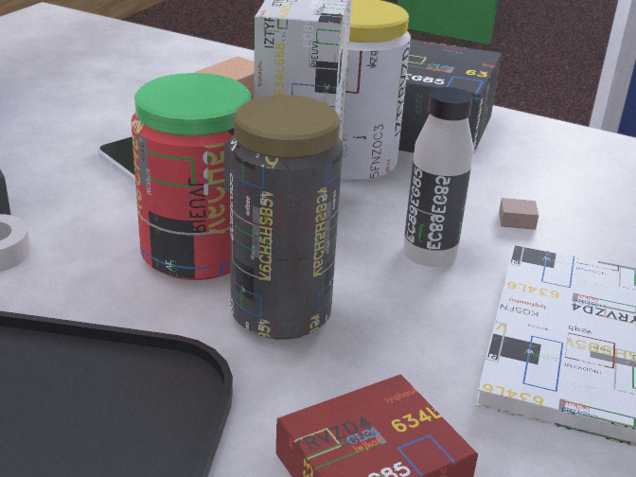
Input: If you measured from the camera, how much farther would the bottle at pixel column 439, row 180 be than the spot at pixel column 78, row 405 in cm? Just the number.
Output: 11.5
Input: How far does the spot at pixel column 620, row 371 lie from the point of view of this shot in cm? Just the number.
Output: 55.7
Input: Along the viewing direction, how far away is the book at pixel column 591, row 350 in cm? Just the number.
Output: 57.4
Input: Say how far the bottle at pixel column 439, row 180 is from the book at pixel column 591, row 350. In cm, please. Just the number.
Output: 15.9
